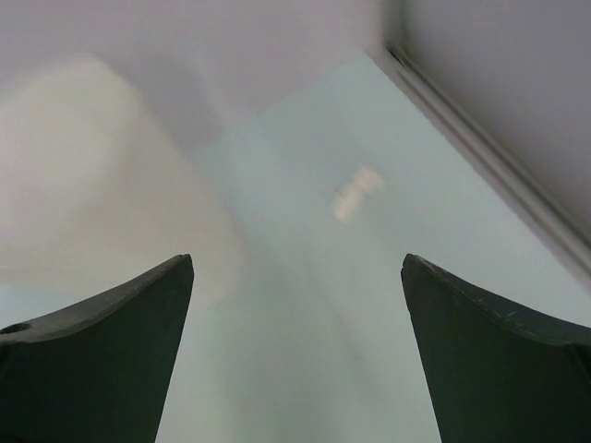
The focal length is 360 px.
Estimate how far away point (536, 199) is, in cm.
44.4
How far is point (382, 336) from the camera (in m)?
0.424
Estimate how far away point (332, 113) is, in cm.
57.8
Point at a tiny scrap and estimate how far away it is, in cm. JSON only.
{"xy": [358, 193], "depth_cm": 50.4}
